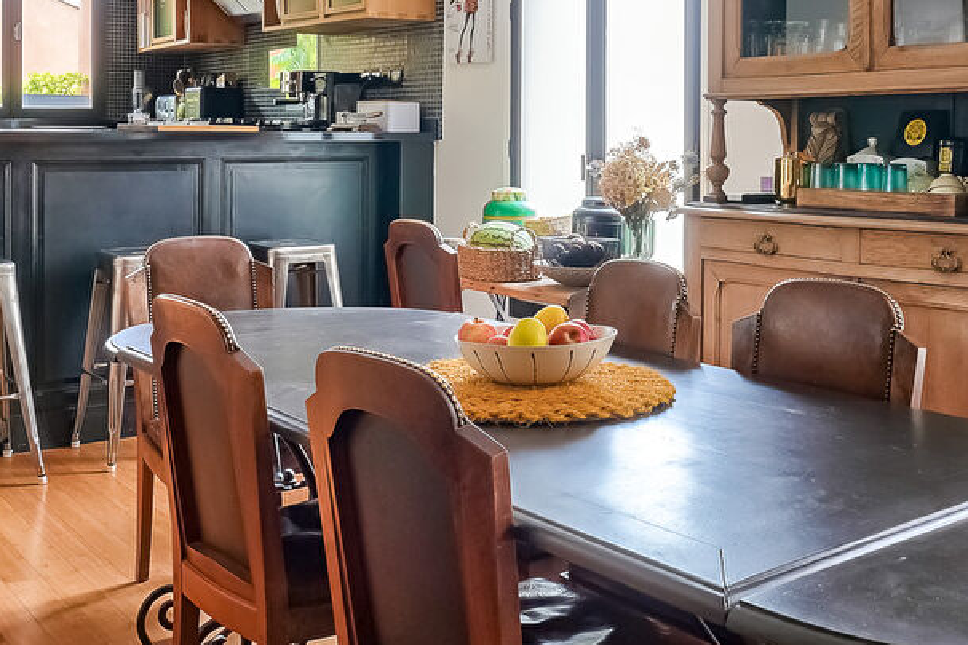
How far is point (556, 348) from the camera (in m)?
2.299
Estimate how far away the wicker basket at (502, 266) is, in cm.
450.0
